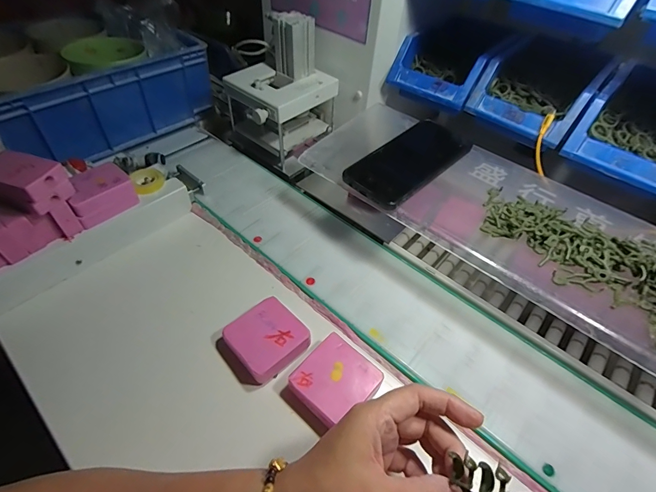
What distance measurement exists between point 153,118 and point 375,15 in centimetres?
38.0

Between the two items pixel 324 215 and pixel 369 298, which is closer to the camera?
pixel 369 298

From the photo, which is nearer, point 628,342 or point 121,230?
point 628,342

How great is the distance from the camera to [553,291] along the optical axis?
1.060ft

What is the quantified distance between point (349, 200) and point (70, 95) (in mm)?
399

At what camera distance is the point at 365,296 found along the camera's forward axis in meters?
0.416

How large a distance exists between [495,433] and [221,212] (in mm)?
408

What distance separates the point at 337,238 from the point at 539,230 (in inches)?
9.04

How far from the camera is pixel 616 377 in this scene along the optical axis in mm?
377

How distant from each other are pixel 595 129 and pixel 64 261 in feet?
2.037

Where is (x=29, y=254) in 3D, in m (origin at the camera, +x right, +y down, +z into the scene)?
(-0.316, 0.009, 0.378)

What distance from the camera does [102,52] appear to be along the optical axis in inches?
22.05

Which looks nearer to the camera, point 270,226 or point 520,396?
point 520,396

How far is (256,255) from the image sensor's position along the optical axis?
1.487ft

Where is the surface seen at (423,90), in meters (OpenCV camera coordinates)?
(0.131, -0.213, 0.490)

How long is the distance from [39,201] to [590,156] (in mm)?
581

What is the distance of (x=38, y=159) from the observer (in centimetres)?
34.8

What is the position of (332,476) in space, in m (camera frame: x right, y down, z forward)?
(0.003, 0.139, 0.216)

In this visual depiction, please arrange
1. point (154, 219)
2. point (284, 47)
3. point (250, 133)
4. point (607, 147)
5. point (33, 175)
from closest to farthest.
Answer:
point (33, 175) < point (607, 147) < point (154, 219) < point (284, 47) < point (250, 133)

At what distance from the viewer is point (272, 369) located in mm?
342

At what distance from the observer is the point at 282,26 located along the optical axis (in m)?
0.499

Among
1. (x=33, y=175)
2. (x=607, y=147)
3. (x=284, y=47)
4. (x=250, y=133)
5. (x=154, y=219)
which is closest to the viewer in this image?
(x=33, y=175)

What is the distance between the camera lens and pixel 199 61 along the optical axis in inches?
23.28
